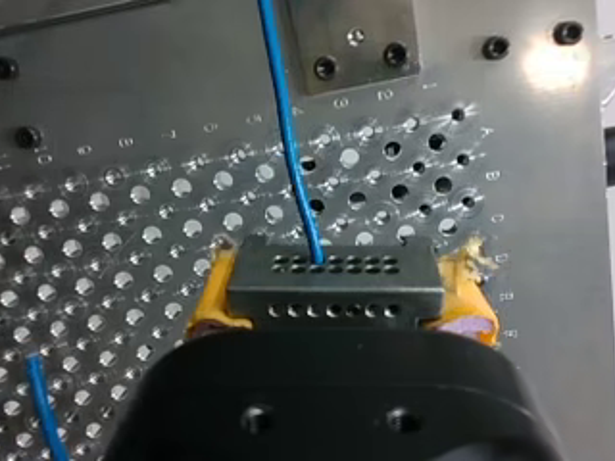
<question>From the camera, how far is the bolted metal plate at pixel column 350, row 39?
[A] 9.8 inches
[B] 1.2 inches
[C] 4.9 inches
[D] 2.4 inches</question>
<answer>A</answer>
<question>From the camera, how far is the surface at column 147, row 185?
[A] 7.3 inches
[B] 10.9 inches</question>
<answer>B</answer>
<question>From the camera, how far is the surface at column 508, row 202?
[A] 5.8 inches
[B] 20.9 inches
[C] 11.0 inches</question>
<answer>C</answer>
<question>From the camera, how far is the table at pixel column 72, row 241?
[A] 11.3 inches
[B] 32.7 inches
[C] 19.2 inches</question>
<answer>A</answer>
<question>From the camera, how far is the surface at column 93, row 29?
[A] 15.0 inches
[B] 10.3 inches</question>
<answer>B</answer>
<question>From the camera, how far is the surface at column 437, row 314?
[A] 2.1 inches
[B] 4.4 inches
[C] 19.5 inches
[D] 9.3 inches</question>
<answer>B</answer>
